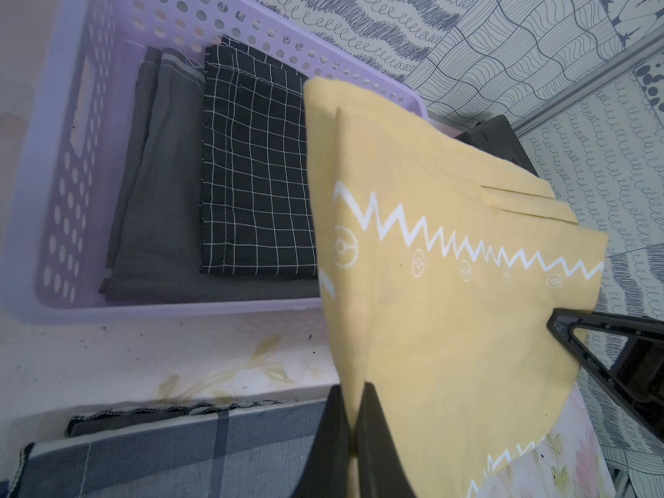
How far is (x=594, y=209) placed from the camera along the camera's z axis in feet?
1.757

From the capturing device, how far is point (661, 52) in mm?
446

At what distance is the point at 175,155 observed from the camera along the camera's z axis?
9.10 inches

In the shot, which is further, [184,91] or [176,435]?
[184,91]

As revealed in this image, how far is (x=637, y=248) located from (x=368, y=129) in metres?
0.685

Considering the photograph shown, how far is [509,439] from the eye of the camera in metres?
0.182

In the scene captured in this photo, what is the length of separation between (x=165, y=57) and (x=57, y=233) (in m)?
0.177

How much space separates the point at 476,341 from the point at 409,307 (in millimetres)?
72

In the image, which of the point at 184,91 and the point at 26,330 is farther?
the point at 184,91

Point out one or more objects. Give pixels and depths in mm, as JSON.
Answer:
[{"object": "dark cloths", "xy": [255, 172], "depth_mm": 258}]

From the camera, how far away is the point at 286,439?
0.743 ft

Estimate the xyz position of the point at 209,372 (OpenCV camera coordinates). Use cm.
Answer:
(-9.2, 8.8, 22.3)

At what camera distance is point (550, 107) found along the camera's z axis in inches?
22.81

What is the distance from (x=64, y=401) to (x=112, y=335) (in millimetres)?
39

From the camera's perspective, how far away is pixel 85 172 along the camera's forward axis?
7.56 inches

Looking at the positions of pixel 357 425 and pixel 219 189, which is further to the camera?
pixel 219 189

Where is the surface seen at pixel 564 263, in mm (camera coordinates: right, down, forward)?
(172, 10, 194)

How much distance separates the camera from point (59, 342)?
0.188m
